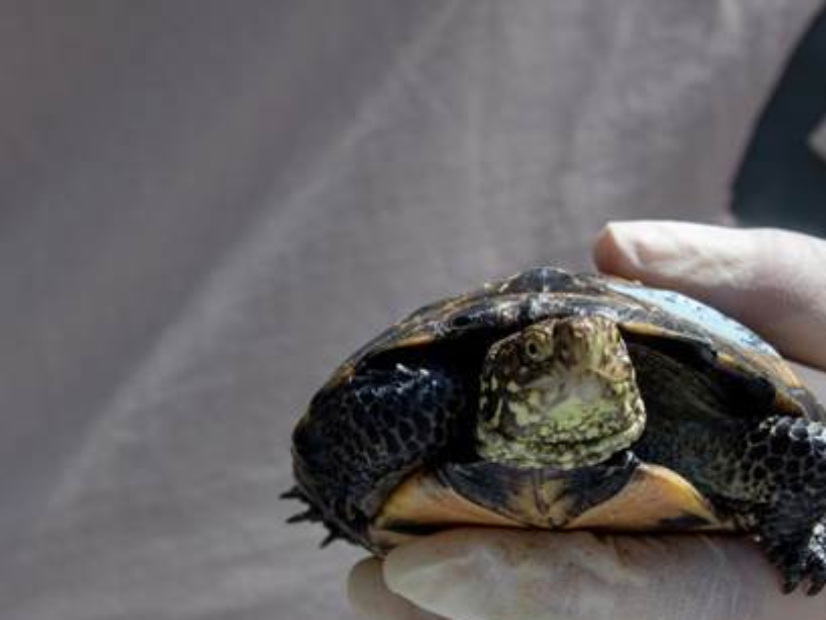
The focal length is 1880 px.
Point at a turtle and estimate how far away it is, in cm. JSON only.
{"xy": [574, 425], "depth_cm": 31.0}
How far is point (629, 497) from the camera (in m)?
0.316
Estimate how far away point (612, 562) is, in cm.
33.0
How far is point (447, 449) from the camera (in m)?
0.328
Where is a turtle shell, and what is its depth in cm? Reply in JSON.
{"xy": [568, 489], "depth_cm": 31.4}
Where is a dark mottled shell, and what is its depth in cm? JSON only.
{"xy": [610, 303], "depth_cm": 32.2}
